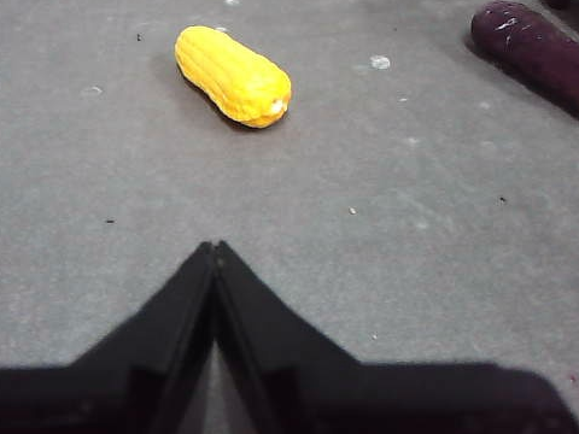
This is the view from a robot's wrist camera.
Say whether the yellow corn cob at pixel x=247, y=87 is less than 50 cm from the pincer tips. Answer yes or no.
Yes
